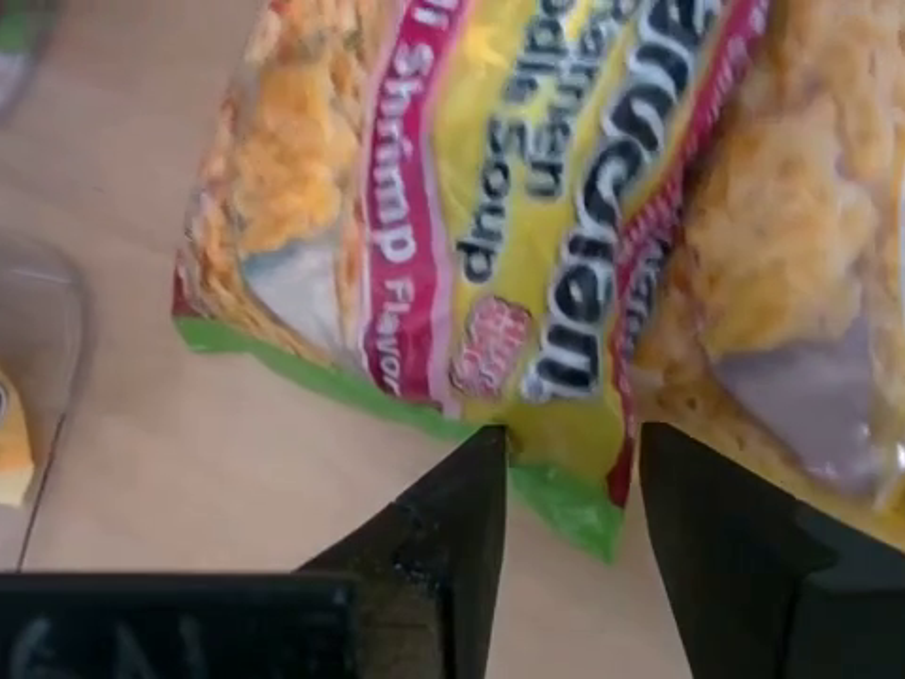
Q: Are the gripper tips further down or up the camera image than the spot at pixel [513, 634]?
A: up
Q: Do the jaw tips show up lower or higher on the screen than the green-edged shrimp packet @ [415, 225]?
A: lower
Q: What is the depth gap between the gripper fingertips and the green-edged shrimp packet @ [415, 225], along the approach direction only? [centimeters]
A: approx. 1 centimeter
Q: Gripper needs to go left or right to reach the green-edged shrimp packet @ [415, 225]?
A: left
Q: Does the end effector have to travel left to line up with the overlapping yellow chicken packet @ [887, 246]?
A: no
